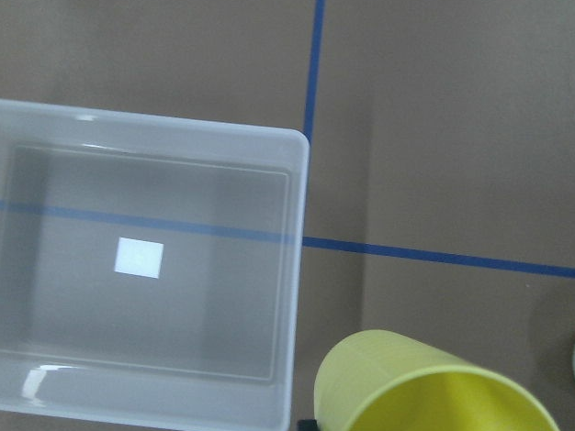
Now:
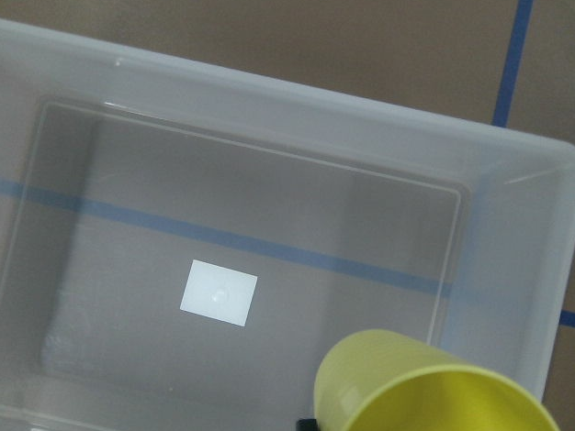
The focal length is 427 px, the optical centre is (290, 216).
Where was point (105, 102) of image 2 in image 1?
[53, 141]
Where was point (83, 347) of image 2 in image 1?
[53, 303]
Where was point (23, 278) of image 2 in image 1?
[10, 262]
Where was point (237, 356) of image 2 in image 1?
[155, 297]
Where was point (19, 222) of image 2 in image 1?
[4, 226]
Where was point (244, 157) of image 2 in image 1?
[147, 167]
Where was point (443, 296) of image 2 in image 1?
[286, 242]
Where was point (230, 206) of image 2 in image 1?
[140, 200]
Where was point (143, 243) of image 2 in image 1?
[86, 230]
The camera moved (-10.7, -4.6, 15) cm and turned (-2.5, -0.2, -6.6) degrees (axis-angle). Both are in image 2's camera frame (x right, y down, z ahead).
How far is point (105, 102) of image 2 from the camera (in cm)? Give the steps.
In image 1: (53, 141)
Lens distortion: small
With the camera's turn undone = (53, 141) rotated by (2.5, 0.2, 6.6) degrees = (64, 95)
Shift in x = 64 - 105 = -41 px
Pixels from centre = 64 - 290 = -226 px
Depth = (focal length * move right - pixels from centre * move ahead) / shift = (427 * (-10.7) - (-226) * 15) / (-41) = (-4568.9 - (-3390)) / (-41) = -1178.9 / (-41) = 28.8 cm
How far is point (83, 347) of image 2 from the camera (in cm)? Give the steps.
In image 1: (53, 303)
Lens distortion: small
With the camera's turn undone = (53, 303) rotated by (2.5, 0.2, 6.6) degrees = (49, 256)
Shift in y = 256 - 347 = -91 px
Pixels from centre = 256 - 216 = 40 px
Depth = (focal length * move down - pixels from centre * move ahead) / shift = (427 * (-4.6) - 40 * 15) / (-91) = (-1964.2 - 600) / (-91) = -2564.2 / (-91) = 28.2 cm
